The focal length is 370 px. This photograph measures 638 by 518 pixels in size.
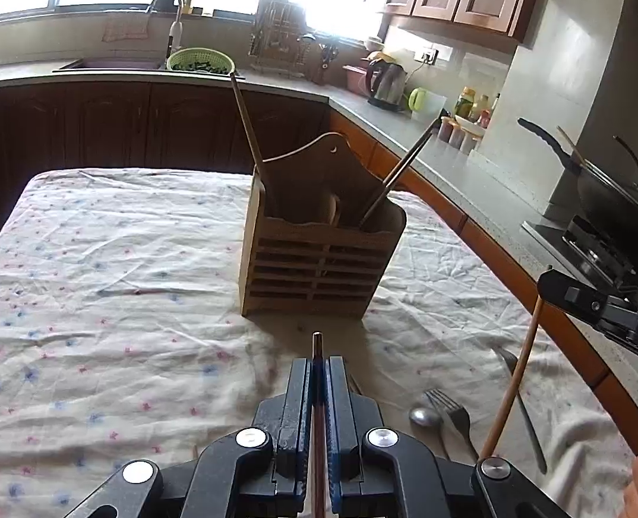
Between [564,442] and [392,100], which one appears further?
[392,100]

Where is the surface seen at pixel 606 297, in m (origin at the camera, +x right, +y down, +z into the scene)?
(0.154, 0.019, 0.152)

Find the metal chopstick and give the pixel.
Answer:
(318,479)

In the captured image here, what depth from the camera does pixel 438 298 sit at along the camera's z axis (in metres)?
0.495

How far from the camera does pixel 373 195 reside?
0.394 metres

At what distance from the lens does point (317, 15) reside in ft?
5.997

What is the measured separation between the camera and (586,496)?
25.7cm

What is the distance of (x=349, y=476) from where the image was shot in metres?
0.069

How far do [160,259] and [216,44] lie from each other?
1641mm

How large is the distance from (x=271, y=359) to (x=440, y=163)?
818mm

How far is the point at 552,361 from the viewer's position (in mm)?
436

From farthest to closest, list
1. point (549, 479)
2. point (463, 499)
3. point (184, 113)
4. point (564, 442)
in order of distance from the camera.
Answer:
1. point (184, 113)
2. point (564, 442)
3. point (549, 479)
4. point (463, 499)

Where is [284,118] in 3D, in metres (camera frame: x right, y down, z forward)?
(-0.137, -0.574, 1.419)

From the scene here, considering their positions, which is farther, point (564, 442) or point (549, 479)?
point (564, 442)

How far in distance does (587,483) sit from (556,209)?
0.803m

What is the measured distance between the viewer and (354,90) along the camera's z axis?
5.840 feet

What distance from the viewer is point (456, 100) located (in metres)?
1.477

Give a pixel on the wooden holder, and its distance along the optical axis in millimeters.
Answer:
[322,265], 362 millimeters

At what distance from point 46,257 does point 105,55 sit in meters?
1.654
